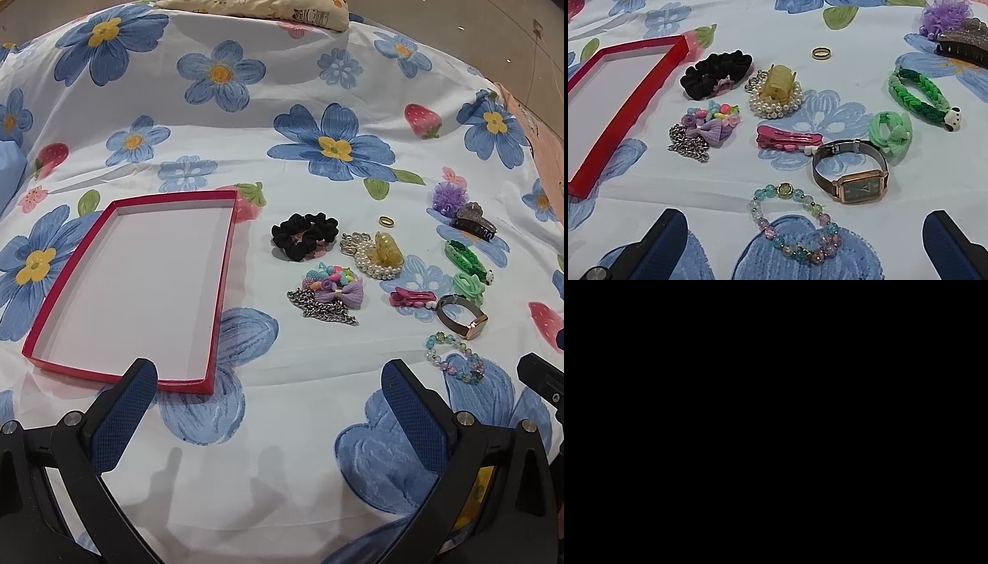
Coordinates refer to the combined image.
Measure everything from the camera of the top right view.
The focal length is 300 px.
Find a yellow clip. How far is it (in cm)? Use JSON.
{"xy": [776, 95], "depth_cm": 29.1}
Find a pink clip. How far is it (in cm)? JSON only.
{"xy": [787, 138], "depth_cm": 26.4}
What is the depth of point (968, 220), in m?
0.184
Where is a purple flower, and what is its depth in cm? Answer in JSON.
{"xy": [944, 16], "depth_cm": 35.6}
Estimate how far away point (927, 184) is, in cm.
21.5
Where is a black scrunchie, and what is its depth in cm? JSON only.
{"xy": [713, 72], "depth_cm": 33.9}
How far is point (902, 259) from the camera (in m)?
0.171
